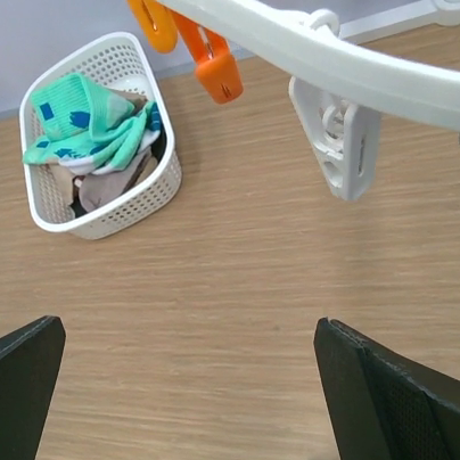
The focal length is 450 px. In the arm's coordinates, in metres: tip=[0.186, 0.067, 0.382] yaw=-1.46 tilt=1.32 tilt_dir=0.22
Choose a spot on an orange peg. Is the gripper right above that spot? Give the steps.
Orange peg: at (218, 73)
Spot straight below the gripper: (336, 426)
Gap right in the picture ≈ 0.012 m (measured parallel to the ground, though from here the point appears left of the landing spot)
Gap up in the picture ≈ 0.112 m
Picture right, in the arm's axes = (cos(yaw), sin(yaw)) = (cos(-1.46), sin(-1.46)) = (0.111, -0.994)
Picture up, in the arm's axes = (-sin(yaw), cos(yaw)) = (0.994, 0.111)
Move = gap right · picture right + gap up · picture up = 0.012 · (0.111, -0.994) + 0.112 · (0.994, 0.111) = (0.113, 0.001) m
Target = tip + move = (0.186, 0.067) + (0.113, 0.001) = (0.299, 0.068) m
Length of the move = √(0.113² + 0.001²) = 0.113 m
Lined up (within 0.02 m)? 0.113 ≥ 0.02, so no
